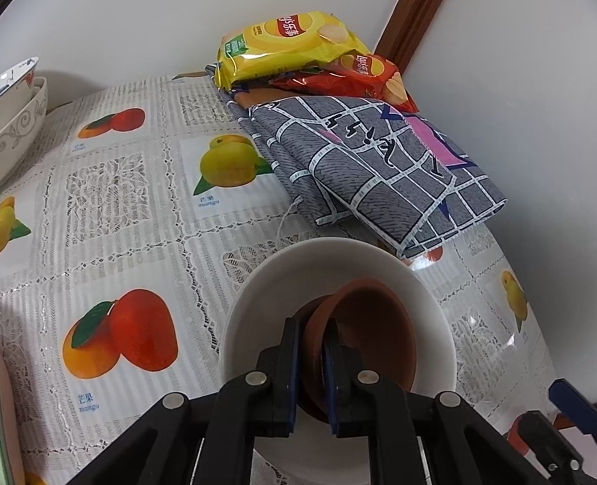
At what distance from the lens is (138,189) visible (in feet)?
0.62

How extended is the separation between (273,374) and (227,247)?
0.390ft

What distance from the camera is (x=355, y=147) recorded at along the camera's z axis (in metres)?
0.24

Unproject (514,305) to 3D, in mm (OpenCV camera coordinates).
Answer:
(243, 66, 222)

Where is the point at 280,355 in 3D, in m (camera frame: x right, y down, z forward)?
(-0.006, 0.039, 0.087)

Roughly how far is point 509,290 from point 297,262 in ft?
0.87

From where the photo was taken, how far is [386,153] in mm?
250

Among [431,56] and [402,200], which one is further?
[431,56]

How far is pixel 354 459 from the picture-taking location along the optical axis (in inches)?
3.65

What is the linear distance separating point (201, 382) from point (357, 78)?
1.204 ft

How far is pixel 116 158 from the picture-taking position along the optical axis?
19.8cm

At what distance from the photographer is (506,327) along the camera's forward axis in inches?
8.00

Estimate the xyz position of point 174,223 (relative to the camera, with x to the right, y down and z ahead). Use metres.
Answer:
(-0.092, -0.015, 0.183)

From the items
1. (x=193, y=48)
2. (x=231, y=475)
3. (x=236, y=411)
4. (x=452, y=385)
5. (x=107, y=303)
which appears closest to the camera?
(x=231, y=475)

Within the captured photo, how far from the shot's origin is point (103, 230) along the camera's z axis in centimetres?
16.2

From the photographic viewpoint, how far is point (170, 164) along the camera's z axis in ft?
0.69

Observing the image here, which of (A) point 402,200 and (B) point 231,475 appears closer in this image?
(B) point 231,475

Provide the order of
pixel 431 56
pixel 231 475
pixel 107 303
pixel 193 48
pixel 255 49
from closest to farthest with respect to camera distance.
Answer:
pixel 231 475 → pixel 107 303 → pixel 255 49 → pixel 193 48 → pixel 431 56

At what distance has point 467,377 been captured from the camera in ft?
0.56

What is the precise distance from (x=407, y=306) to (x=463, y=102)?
0.44 meters

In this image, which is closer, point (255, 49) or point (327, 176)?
point (327, 176)

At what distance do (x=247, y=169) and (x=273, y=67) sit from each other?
0.14 m

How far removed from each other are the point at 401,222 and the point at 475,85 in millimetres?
402
